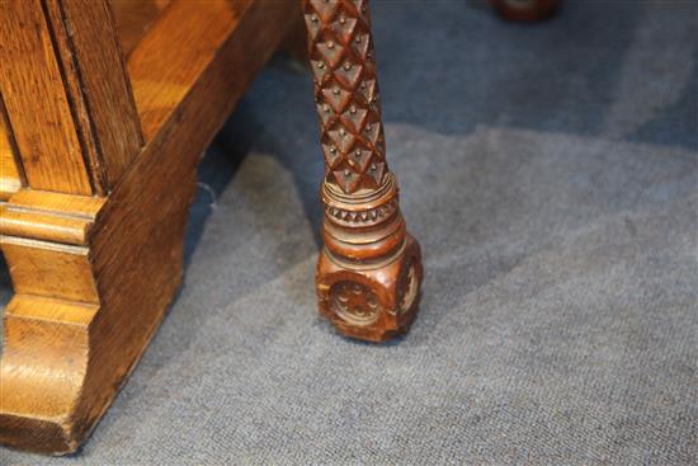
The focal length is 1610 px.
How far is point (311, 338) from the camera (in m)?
1.018
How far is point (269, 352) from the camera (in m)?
1.012
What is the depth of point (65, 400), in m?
0.943
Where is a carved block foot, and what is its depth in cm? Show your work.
Position in the image: (371, 293)
Edge pixels: (320, 304), (420, 282)
Size in the image = sqrt((420 - 320)^2 + (304 - 282)^2) = 102 px
Physical size ≈ 6.2 cm
Depth = focal length * physical size / size in the image = 1610 * 6.2 / 102 = 97.9 cm
